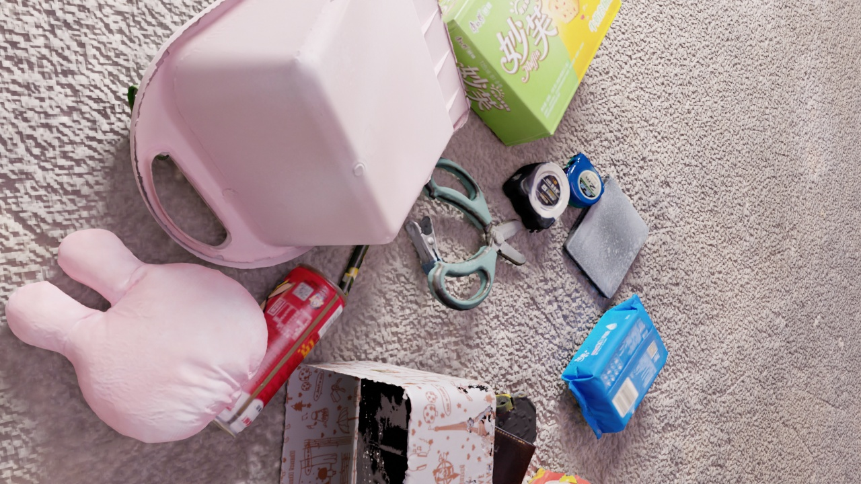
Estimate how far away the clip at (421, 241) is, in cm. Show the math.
Opposite edges: (408, 220), (430, 271)
Real size across the view ≈ 5.3 cm
Apparent size = √((430 − 408)² + (271 − 220)²) = 56 px
Focal length ≈ 620 px
Depth = focal length × real size ÷ apparent size = 620 × 5.3 ÷ 56 = 58.7 cm
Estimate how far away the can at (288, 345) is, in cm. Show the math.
Opposite edges: (330, 280), (216, 423)
Real size across the view ≈ 14.1 cm
Apparent size = √((330 − 216)² + (423 − 280)²) = 183 px
Depth = focal length × real size ÷ apparent size = 620 × 14.1 ÷ 183 = 47.8 cm
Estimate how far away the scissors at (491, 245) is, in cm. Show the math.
Opposite edges: (454, 162), (457, 310)
Real size across the view ≈ 14.6 cm
Apparent size = √((457 − 454)² + (310 − 162)²) = 148 px
Depth = focal length × real size ÷ apparent size = 620 × 14.6 ÷ 148 = 61.2 cm
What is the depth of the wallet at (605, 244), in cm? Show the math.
Opposite edges: (607, 177), (611, 297)
Real size across the view ≈ 14.6 cm
Apparent size = √((611 − 607)² + (297 − 177)²) = 120 px
Depth = focal length × real size ÷ apparent size = 620 × 14.6 ÷ 120 = 75.4 cm
